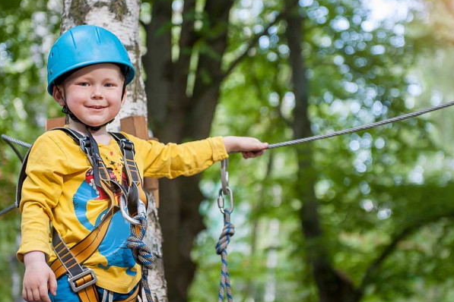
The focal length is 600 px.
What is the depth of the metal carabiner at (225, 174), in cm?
254.3
